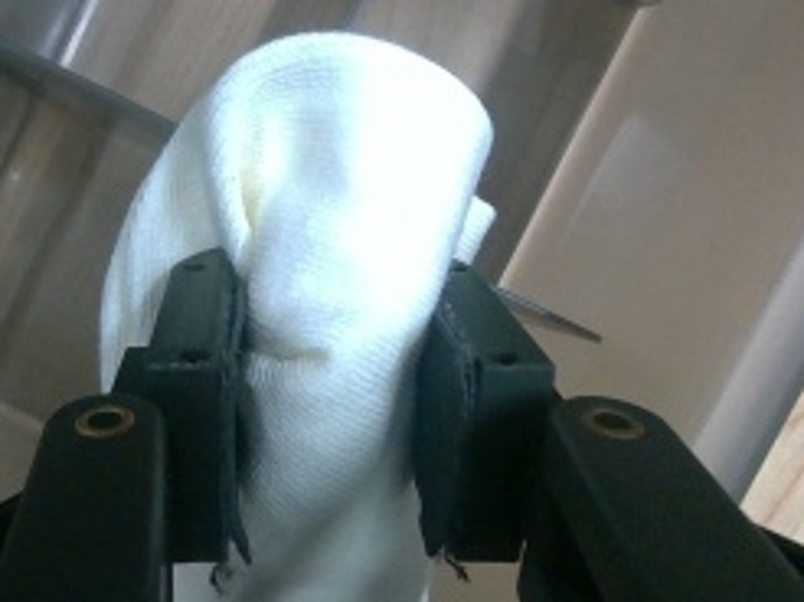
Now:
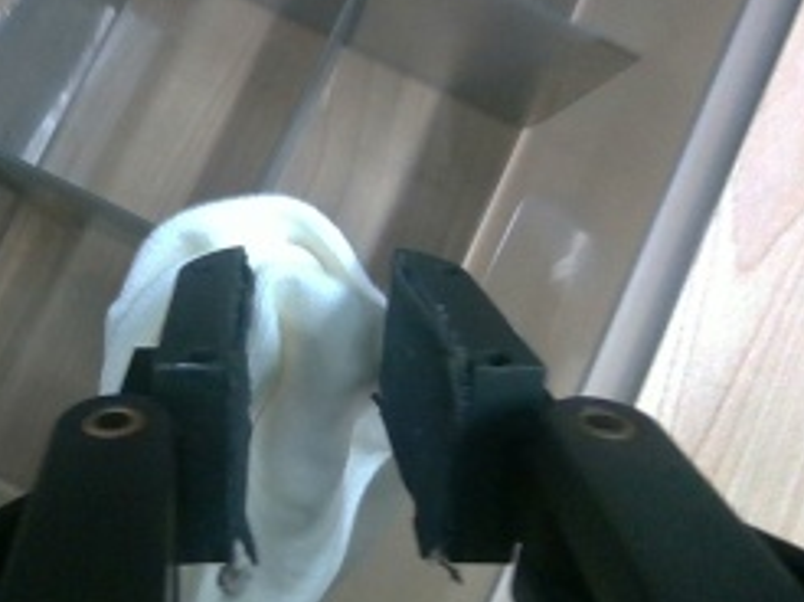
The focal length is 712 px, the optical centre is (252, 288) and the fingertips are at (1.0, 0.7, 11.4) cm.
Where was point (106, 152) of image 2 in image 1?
[131, 41]
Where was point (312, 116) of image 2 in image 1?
out of view
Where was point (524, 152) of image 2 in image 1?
[638, 40]
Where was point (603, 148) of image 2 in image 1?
[755, 34]
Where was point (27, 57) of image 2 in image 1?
out of view
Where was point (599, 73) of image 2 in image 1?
out of view
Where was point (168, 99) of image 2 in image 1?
out of view
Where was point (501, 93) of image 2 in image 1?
out of view
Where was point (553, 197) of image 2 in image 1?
[678, 96]
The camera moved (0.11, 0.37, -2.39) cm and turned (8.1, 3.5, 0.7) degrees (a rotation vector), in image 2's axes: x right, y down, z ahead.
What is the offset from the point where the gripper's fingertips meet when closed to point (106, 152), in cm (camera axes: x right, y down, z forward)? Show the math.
Same point in image 1: (131, 41)
Lens distortion: small
With the camera's turn undone = (131, 41) rotated by (-8.1, -3.5, -0.7) degrees = (89, 149)
Shift in x = 89 − 106 = -17 px
Pixels from centre = 89 − 252 = -163 px
Depth = (focal length × move right − pixels from centre × move ahead) / shift = (712 × 0.11 − (-163) × (-2.39)) / (-17) = (78.32 − 389.57) / (-17) = -311.25 / (-17) = 18.3 cm
Right of the camera = (x − centre x) × depth / focal length = (106 − 252) × 18.3 / 712 = -3.8 cm
Down from the camera = (y − centre y) × depth / focal length = (152 − 288) × 18.3 / 712 = -3.5 cm
Offset = (right, down, depth) − fingertips = (-3.8, -3.5, 18.3) − (1.0, 0.7, 11.4) = (-4.8, -4.2, 6.9) cm
If I closed now, would that point be between the fingertips? no
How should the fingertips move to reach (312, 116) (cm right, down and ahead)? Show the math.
Same point in image 1: out of view, so can't triangulate
Estimated depth ≈ 19.4 cm
Right of the camera = (x − centre x) × depth / focal length = (312 − 252) × 19.4 / 712 = 1.6 cm
Down from the camera = (y − centre y) × depth / focal length = (116 − 288) × 19.4 / 712 = -4.7 cm
Offset = (right, down, depth) − fingertips = (1.6, -4.7, 19.4) − (1.0, 0.7, 11.4) = (0.6, -5.4, 8.0) cm
If I closed now, would that point be between the fingertips? no
